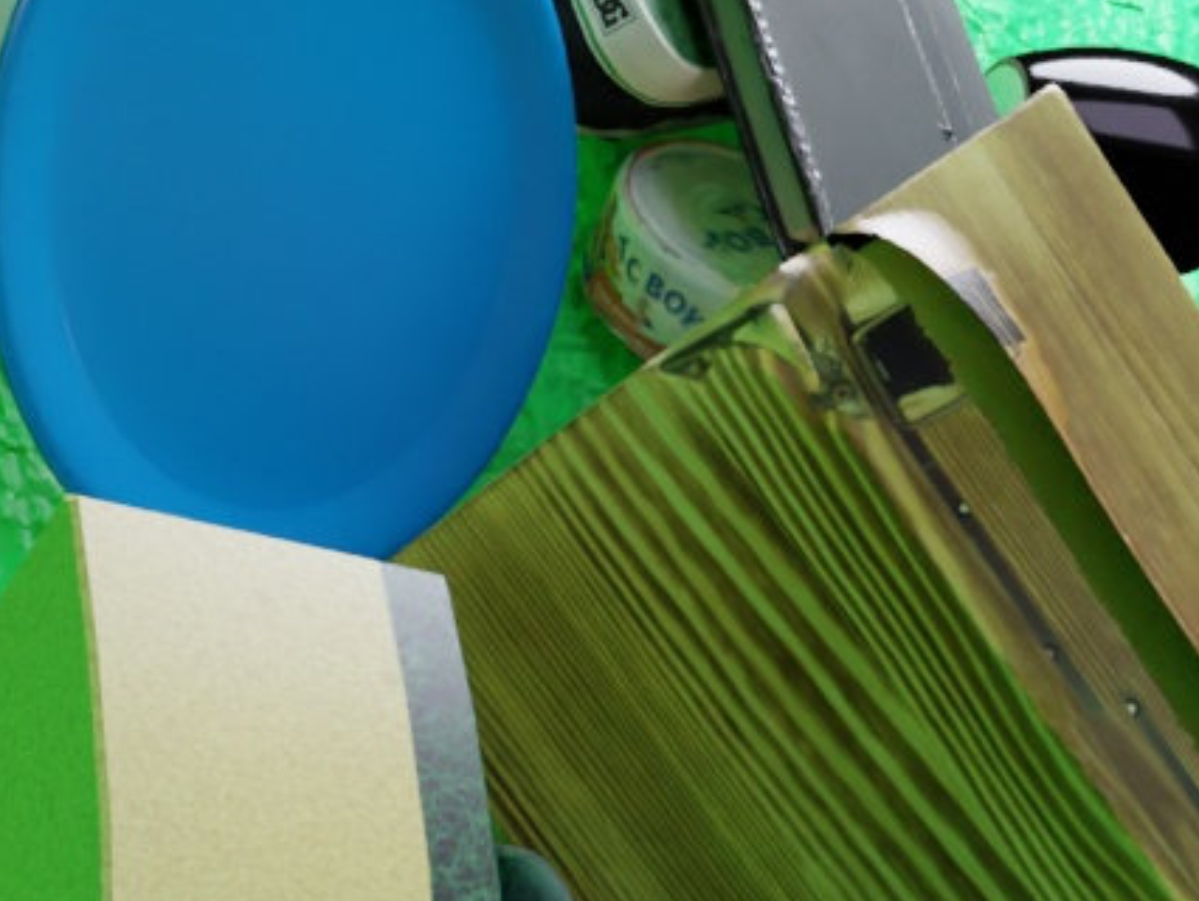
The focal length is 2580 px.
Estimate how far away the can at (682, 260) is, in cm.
88.0
